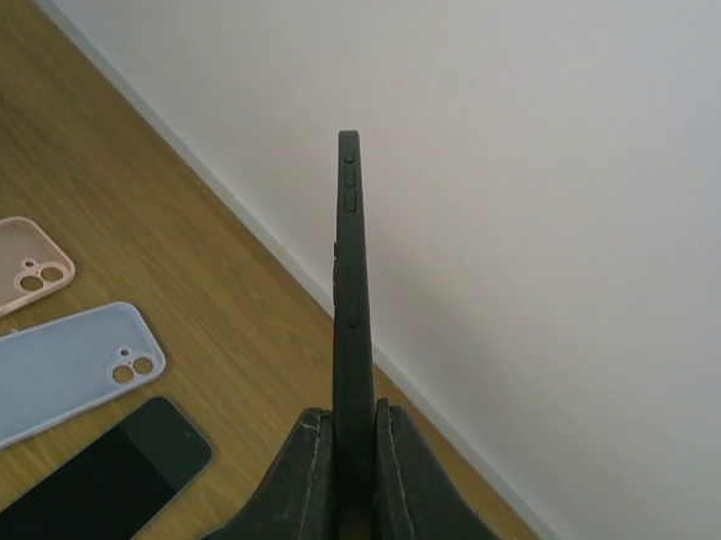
how far away is the surface at column 685, row 79 from the camera in this shot
Answer: 333 millimeters
how far away is the surface at column 658, row 488 from the camera in this shot
Answer: 480 millimeters
how far away is the surface at column 360, row 512 from the camera in this shot
Answer: 80 millimeters
how far away is the surface at column 218, row 80 from the camera in this shot
Answer: 531 millimeters
how far away is the surface at column 139, row 346 from the camera in this shot
Answer: 407 millimeters
